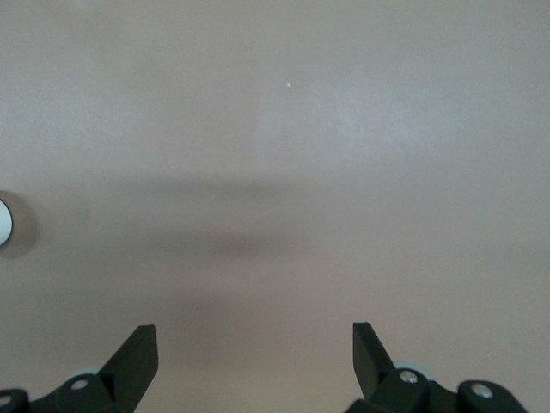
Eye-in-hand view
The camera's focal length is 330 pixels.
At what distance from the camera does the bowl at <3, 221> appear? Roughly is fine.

around 562 millimeters

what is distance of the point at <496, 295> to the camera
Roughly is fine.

around 526 millimeters

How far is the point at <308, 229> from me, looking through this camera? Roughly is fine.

around 535 millimeters

